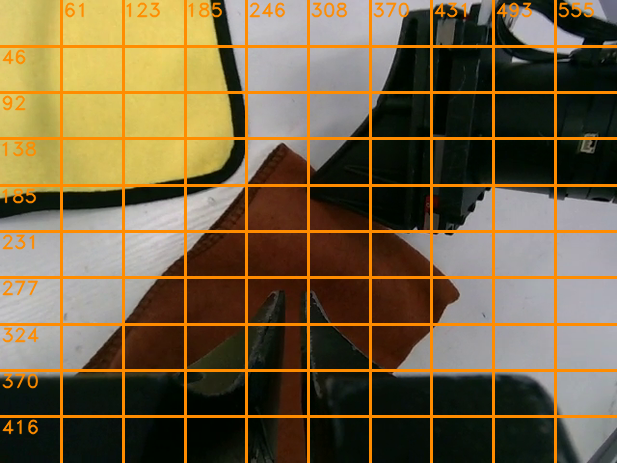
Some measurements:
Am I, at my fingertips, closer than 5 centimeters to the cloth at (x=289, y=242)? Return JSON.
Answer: {"estimate": false}
